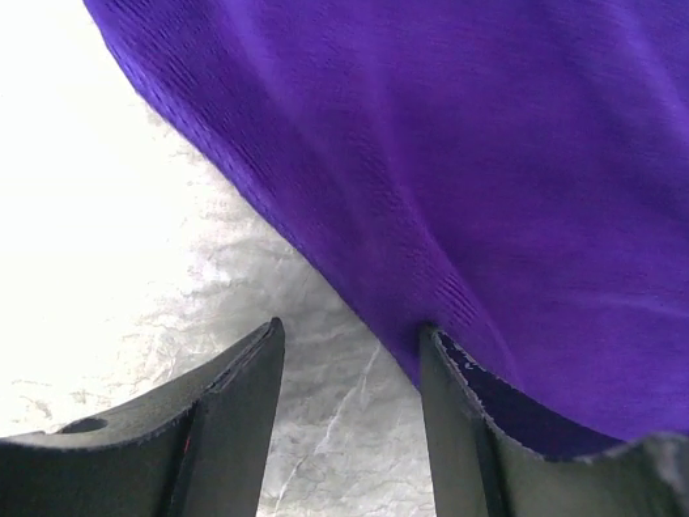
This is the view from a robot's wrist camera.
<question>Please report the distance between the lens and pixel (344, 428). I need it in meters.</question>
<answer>0.169</answer>
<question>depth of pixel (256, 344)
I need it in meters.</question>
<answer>0.123</answer>
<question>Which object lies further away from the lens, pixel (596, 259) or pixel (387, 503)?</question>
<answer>pixel (387, 503)</answer>
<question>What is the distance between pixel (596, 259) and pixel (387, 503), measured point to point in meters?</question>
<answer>0.113</answer>
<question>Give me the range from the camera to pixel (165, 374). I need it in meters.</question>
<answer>0.151</answer>
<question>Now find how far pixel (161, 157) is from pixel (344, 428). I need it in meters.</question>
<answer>0.101</answer>
